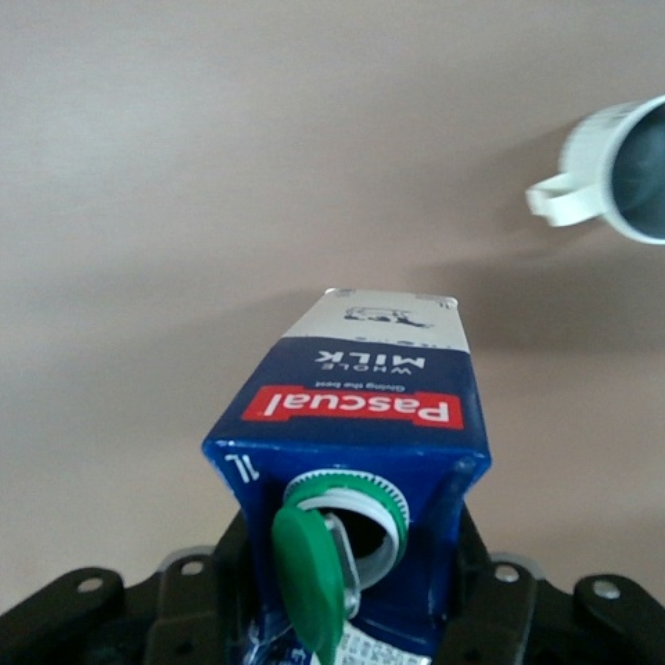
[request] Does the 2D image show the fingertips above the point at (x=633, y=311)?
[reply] no
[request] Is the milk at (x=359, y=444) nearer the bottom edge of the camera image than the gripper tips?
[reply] no
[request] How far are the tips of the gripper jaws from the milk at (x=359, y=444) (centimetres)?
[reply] 5.8
